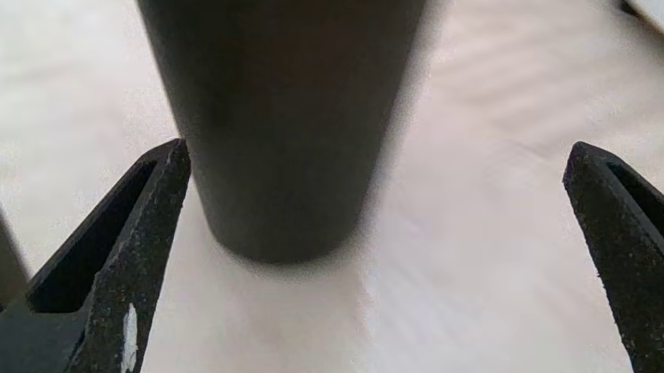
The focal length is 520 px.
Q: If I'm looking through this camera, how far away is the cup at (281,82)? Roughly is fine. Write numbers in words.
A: Twelve centimetres
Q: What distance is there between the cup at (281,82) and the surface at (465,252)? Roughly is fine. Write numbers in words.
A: Eleven centimetres
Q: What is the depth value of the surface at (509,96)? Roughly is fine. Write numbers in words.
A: Twenty-five centimetres
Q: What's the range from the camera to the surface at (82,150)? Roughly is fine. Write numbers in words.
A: Twenty-one centimetres
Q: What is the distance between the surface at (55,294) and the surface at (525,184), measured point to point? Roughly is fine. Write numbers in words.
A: Eighteen centimetres
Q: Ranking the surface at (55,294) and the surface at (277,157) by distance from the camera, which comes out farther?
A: The surface at (277,157)
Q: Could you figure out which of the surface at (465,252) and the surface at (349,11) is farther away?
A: The surface at (465,252)
